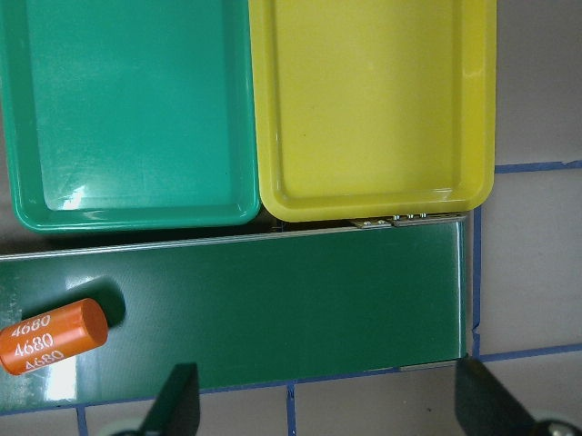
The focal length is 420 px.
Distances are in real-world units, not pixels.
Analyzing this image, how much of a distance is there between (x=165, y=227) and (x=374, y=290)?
22.5 cm

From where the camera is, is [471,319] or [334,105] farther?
[471,319]

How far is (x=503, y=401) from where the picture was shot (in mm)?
115

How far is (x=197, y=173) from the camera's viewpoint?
46.3 centimetres

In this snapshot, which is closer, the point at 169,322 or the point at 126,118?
the point at 169,322

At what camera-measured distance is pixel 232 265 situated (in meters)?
0.41

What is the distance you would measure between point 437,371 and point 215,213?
0.34 metres

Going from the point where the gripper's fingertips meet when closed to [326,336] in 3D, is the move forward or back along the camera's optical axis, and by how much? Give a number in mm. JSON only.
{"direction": "forward", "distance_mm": 270}

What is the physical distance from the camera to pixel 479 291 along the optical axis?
1.709 ft

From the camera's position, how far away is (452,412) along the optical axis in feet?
1.76

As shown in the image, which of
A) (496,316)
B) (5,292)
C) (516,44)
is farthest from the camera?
(496,316)

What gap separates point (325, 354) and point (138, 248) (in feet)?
0.70

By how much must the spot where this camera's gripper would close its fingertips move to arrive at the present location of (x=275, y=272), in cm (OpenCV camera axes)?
(-2.8, -0.3, 25.6)

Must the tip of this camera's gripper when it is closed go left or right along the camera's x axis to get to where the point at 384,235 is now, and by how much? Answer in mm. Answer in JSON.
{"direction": "right", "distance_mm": 80}

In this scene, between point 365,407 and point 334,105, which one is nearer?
point 334,105

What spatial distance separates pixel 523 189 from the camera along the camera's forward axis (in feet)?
1.67

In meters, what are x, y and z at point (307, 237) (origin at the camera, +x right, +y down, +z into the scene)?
(0.015, 0.019, 0.416)

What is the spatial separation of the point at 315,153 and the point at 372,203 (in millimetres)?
85

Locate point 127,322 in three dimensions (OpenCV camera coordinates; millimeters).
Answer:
(-160, 102, 411)

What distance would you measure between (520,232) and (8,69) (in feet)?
1.94

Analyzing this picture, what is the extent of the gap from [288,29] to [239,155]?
145mm

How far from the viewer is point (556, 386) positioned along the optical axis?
1.812 ft

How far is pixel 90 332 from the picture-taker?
38.3 centimetres

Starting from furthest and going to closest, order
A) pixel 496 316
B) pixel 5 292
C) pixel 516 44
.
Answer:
pixel 496 316 → pixel 516 44 → pixel 5 292

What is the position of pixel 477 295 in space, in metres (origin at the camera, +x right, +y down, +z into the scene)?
(0.228, 0.096, 0.521)

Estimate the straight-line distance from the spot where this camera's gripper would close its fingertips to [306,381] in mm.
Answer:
373

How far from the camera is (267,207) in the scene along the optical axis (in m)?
0.45
